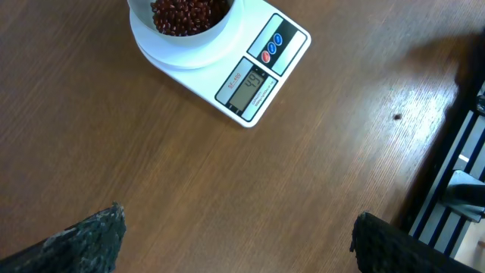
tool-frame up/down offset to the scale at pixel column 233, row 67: Up 0.013 m.
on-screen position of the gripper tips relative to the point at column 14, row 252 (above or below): Above.
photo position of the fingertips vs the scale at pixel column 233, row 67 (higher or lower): Lower.
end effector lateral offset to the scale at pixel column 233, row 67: Left 0.013 m.
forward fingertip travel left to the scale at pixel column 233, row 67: 0.250 m.
